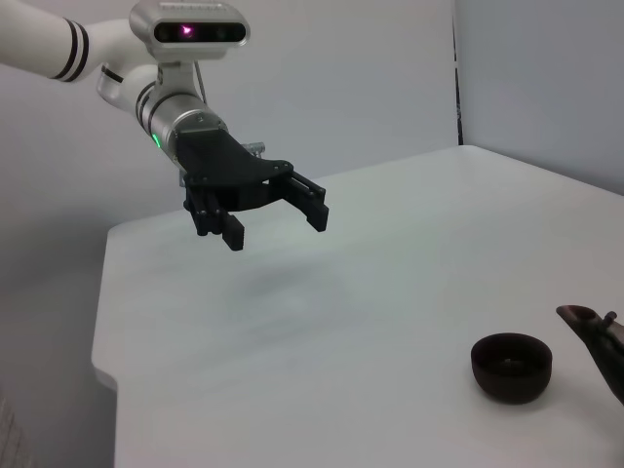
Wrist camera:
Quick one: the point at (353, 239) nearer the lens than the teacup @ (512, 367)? No
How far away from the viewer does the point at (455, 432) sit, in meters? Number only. 0.372
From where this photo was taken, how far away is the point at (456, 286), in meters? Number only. 0.545
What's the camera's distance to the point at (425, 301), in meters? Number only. 0.526
